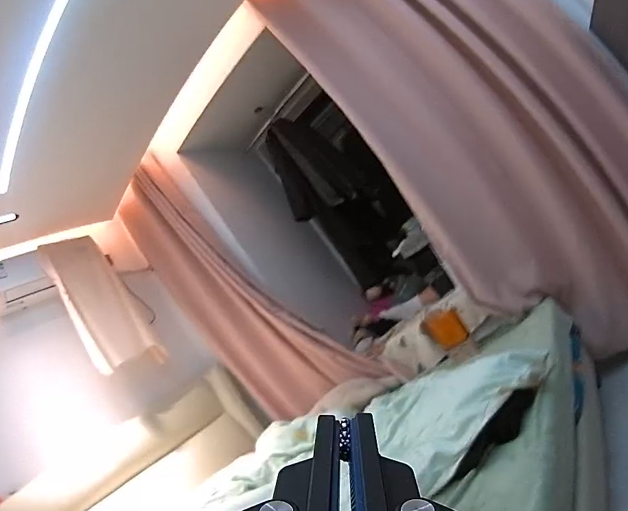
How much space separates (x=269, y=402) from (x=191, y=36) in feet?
6.84

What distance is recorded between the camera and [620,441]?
993 mm

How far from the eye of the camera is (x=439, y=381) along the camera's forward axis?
1.24 metres

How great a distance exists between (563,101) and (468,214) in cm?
58.7

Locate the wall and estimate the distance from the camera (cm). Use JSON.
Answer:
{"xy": [60, 411], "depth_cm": 187.6}

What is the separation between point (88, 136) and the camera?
6.618ft

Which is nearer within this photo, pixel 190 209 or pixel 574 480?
pixel 574 480

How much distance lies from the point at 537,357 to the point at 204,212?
2079mm

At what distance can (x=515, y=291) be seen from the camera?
1.49 meters

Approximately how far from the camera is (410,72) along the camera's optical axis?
1.62 meters

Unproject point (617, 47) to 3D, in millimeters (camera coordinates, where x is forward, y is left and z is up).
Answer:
(1104, -1055, 812)

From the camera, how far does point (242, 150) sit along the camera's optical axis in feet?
9.88

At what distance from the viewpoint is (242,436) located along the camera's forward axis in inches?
95.00

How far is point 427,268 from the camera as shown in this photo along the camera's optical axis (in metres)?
2.73

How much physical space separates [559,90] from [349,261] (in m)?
1.50

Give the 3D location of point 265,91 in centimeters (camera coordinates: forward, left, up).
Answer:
(258.1, 31.5, 106.5)

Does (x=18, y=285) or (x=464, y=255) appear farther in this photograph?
(x=18, y=285)

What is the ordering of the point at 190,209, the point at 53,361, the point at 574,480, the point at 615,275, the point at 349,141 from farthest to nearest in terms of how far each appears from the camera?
the point at 349,141
the point at 190,209
the point at 53,361
the point at 615,275
the point at 574,480

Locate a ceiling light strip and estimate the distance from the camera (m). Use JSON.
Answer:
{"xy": [55, 18], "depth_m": 1.297}
